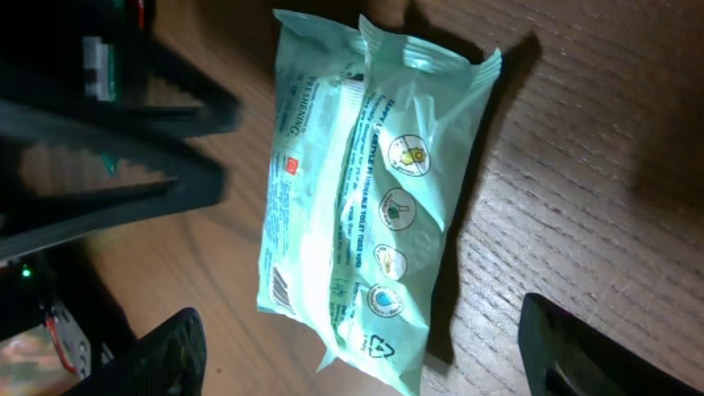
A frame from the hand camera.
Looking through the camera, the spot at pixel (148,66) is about 14.9 centimeters away.
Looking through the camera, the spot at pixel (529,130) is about 12.2 centimeters away.
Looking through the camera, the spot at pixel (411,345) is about 14.5 centimeters away.
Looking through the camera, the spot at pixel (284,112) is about 14.1 centimeters away.
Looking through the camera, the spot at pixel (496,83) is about 12.4 centimeters away.
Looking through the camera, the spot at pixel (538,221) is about 12.8 centimeters away.
